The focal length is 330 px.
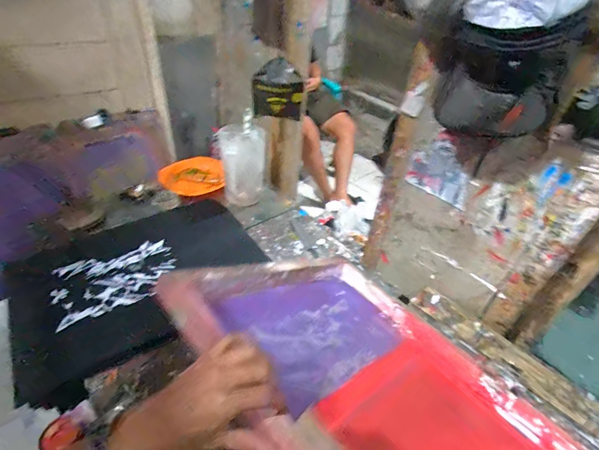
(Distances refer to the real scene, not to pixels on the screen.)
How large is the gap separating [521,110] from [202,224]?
75.5cm

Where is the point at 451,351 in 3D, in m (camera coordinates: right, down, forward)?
(0.292, 0.243, 0.636)

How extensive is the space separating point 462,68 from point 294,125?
25.91 inches

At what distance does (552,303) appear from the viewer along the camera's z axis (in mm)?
702

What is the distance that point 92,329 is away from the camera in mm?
651

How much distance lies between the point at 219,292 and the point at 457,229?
52.2cm

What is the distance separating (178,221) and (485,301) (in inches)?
30.36

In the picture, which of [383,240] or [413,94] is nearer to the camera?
[413,94]

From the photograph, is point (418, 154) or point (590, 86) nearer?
point (590, 86)

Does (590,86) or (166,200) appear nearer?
(590,86)

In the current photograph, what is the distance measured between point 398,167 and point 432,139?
124mm

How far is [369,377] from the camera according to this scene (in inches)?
20.78

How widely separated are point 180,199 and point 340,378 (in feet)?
2.539

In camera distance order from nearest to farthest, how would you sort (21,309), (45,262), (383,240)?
1. (21,309)
2. (45,262)
3. (383,240)

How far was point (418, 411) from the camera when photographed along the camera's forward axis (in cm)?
52.0

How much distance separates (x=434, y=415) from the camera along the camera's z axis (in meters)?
0.523

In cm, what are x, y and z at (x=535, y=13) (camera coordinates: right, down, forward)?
(26.9, -24.0, 37.6)

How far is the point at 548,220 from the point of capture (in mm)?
588

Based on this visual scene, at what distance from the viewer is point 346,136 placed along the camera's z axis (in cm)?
214.5

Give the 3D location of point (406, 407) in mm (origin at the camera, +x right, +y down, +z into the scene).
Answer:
(165, 281, 511)

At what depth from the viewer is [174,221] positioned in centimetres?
87.0

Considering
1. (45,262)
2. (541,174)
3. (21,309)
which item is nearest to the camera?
(541,174)

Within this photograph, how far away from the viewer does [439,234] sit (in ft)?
2.529
